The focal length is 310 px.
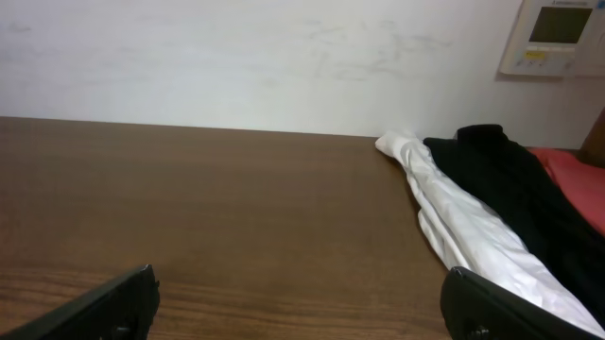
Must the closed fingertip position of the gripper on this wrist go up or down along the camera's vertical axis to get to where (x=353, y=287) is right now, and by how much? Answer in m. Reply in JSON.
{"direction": "down", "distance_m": 0.082}

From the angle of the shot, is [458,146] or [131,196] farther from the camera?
[458,146]

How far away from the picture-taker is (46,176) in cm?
45.3

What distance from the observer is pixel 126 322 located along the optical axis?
0.260 ft

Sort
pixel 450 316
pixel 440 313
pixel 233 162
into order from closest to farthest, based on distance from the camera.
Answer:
pixel 450 316 < pixel 440 313 < pixel 233 162

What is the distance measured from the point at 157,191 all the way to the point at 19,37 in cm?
43.7

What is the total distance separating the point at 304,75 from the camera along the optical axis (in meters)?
0.58

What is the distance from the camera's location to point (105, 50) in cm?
56.6

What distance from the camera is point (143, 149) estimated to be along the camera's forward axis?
538 millimetres

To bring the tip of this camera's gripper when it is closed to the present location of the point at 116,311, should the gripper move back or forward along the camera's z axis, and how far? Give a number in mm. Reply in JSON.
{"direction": "back", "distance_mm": 21}

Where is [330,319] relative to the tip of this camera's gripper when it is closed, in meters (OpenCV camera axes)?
(0.027, 0.099, 0.177)

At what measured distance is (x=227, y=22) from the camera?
53.6cm

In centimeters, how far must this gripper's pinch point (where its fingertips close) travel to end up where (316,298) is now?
21.5

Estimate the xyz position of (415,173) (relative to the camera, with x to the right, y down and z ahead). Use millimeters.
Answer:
(176, 6, 466)

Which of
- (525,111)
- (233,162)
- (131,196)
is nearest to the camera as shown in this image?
(131,196)

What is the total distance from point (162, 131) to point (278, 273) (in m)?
0.43

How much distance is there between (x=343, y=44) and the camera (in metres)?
0.55

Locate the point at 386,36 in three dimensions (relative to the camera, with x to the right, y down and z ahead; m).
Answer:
(0.152, -0.234, 0.537)

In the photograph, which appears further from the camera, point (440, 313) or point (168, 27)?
point (168, 27)

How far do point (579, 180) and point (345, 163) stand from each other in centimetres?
34.5

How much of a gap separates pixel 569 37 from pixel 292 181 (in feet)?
1.74

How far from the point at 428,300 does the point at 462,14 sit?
47.3 cm

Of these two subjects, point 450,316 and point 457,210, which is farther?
point 457,210

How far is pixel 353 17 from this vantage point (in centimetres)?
52.5

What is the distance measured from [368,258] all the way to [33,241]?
37.2 centimetres

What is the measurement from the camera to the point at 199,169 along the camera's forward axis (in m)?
0.49

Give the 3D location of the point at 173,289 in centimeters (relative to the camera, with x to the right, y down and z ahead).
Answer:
(-12.1, 11.5, 29.2)
